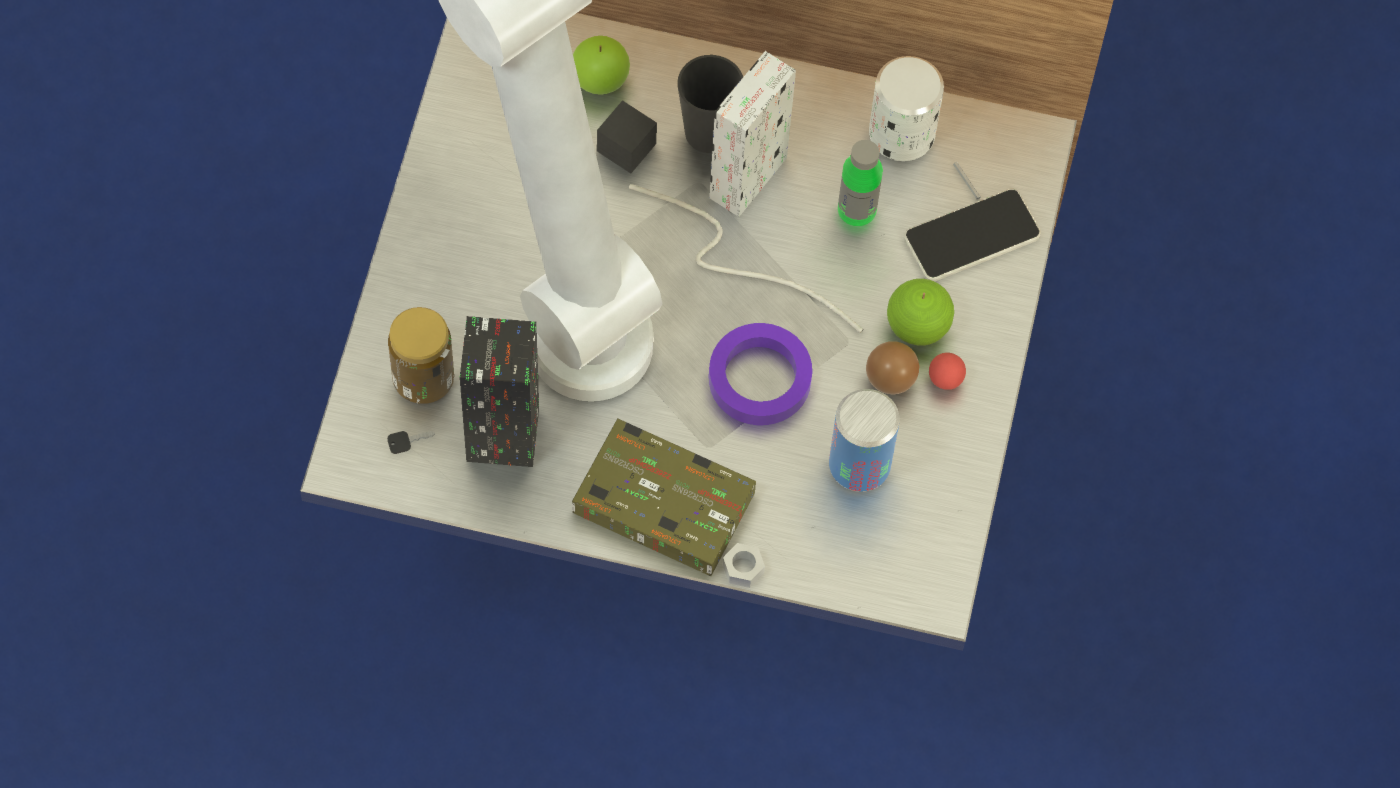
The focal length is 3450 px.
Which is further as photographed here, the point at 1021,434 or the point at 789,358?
the point at 1021,434

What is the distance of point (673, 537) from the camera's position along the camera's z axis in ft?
11.77

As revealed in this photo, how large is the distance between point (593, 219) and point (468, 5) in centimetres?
35.2

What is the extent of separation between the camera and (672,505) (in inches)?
141.80

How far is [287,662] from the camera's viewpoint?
429.2 centimetres

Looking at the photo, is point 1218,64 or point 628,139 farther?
point 1218,64

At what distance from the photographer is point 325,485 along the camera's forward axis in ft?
11.93

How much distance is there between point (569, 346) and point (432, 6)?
4.079 ft

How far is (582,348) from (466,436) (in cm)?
15.5

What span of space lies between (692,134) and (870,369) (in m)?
0.34

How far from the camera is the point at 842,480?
3.64 meters

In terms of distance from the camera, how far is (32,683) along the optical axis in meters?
4.27

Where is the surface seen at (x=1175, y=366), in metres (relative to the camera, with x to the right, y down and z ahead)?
(0.620, -0.036, 4.502)

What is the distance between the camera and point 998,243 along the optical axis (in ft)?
12.38

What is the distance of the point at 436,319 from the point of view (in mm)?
3601

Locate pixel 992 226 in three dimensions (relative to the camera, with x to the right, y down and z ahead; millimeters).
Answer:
(320, -183, 3782)

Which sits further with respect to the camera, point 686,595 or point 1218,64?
point 1218,64
